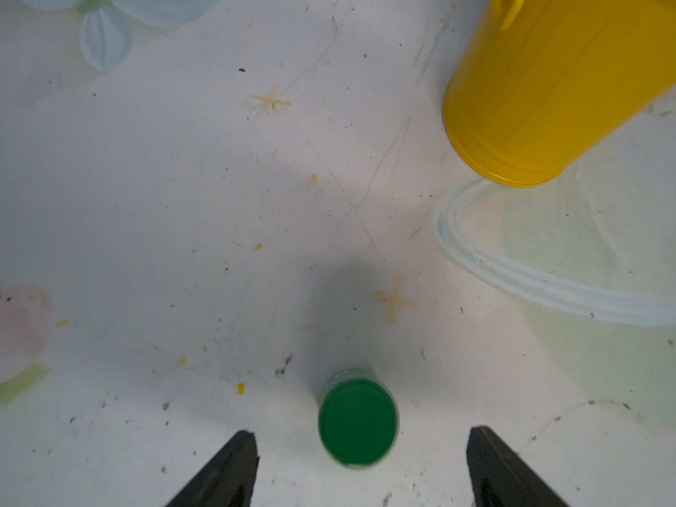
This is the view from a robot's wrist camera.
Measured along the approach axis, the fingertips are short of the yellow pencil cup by 6cm.
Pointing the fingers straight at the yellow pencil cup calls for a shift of 7cm to the right and 10cm up.
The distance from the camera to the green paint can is 12cm.
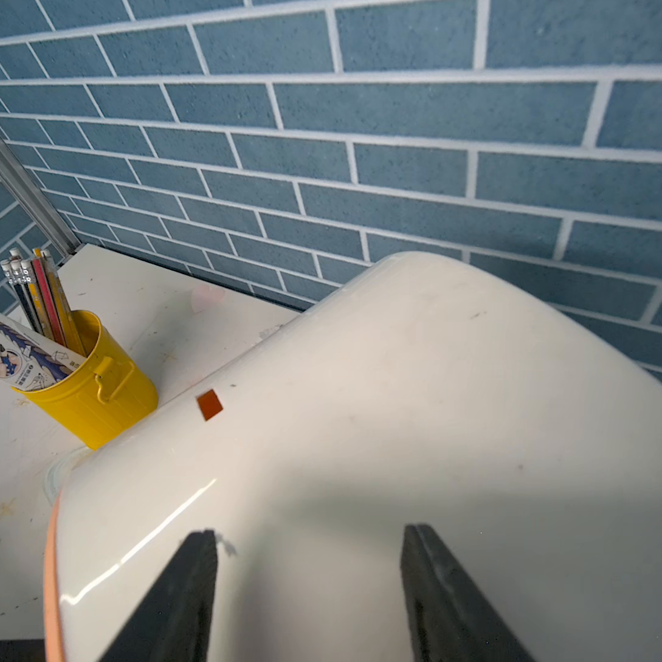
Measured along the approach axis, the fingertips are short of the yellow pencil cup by 25cm.
